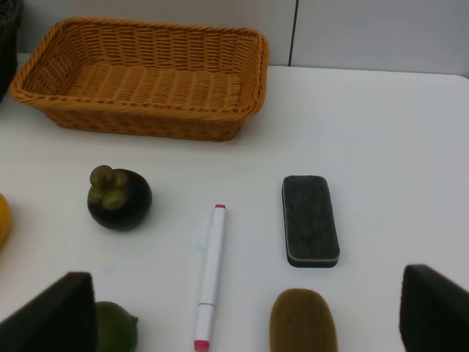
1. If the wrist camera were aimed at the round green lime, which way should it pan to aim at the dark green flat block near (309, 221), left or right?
right
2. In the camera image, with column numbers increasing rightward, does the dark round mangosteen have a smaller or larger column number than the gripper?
smaller
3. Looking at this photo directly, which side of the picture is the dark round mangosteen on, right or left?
left
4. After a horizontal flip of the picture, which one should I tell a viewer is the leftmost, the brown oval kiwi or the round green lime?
the brown oval kiwi
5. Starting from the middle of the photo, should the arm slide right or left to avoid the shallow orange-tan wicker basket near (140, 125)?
right
